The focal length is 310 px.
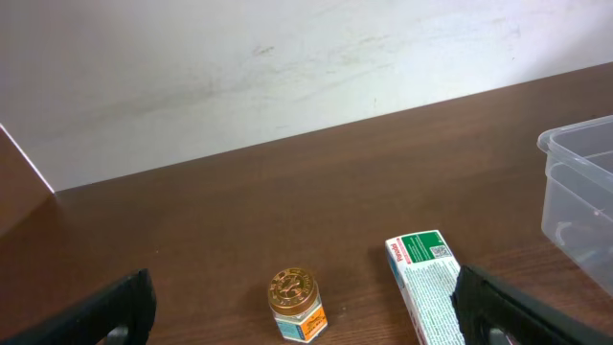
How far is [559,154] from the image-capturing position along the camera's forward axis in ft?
0.804

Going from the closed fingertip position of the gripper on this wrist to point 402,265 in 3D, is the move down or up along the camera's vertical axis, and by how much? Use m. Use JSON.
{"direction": "down", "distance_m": 0.045}

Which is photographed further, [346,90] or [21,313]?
[346,90]

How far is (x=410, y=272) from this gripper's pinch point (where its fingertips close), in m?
0.191

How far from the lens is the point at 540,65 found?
1.960ft

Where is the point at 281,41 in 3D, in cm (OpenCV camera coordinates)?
(-4.7, -23.4, 55.1)

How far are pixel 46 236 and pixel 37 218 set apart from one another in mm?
93

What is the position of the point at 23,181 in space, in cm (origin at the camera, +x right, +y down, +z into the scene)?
(-57.2, 1.6, 61.9)

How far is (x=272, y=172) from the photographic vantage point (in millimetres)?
523

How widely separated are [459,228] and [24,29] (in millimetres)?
732

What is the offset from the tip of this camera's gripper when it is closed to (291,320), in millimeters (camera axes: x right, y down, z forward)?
(-11, 80, 144)

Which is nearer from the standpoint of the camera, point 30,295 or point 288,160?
point 30,295

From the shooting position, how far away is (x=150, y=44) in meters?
0.542

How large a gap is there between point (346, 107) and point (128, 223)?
43.5cm

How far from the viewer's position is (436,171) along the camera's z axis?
1.391ft

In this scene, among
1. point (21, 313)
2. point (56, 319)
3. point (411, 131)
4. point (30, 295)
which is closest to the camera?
point (56, 319)

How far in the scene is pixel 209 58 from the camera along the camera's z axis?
559mm

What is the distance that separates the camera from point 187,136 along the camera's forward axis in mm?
630

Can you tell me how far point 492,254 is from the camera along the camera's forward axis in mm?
289

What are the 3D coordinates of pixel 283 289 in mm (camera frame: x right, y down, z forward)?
(-19, 91, 243)

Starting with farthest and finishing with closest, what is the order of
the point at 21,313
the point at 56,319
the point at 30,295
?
the point at 30,295 > the point at 21,313 > the point at 56,319

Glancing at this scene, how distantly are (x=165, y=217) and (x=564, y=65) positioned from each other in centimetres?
78.2

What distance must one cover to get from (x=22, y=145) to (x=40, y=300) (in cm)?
40.9

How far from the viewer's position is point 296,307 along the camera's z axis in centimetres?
23.3

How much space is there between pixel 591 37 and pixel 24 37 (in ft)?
3.334

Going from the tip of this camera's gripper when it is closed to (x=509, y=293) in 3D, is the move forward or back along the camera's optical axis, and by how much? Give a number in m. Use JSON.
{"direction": "back", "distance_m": 0.022}

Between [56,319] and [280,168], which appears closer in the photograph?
[56,319]
